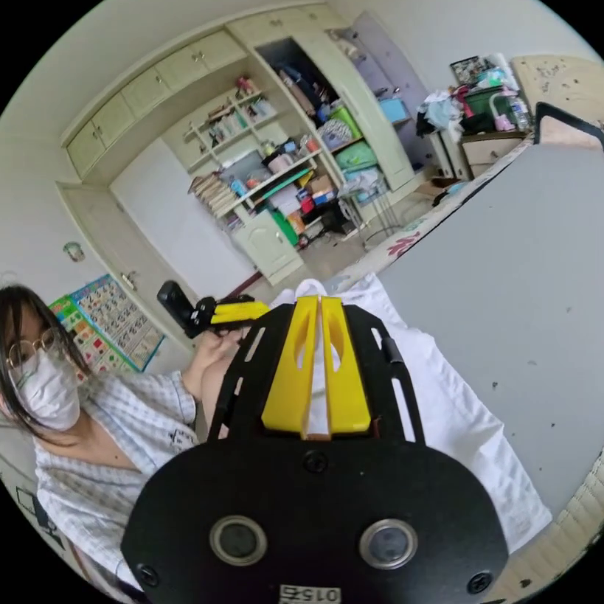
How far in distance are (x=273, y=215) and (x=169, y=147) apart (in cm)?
172.9

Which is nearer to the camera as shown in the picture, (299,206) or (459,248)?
(459,248)

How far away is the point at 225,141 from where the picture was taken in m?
1.95

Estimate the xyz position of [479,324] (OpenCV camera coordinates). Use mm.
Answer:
(247, 31, 225)

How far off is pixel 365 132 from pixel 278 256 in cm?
169.5

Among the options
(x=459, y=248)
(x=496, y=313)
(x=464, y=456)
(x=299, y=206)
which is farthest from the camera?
(x=299, y=206)

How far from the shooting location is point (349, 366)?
76mm

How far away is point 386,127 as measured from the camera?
1762mm

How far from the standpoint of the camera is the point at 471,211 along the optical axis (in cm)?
40.9

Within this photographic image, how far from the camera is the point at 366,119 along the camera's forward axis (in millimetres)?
1693

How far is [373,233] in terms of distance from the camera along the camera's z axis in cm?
195.6

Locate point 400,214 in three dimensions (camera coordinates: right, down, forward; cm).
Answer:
(102.5, -93.6, 194.2)

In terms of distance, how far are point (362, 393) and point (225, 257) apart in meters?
2.84

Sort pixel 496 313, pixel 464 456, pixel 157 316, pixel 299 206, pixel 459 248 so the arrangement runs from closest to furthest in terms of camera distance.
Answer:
1. pixel 464 456
2. pixel 496 313
3. pixel 459 248
4. pixel 157 316
5. pixel 299 206

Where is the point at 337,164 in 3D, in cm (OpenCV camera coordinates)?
(34.9, -144.6, 190.6)

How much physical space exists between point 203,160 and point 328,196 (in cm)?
160.9

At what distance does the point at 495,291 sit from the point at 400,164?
2.54m

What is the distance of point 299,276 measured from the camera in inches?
85.05

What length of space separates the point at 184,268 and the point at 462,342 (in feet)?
9.85

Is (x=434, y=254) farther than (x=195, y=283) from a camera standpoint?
No

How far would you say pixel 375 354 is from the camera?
0.08 metres

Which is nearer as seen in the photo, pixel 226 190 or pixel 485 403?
pixel 485 403

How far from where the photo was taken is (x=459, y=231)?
15.19 inches
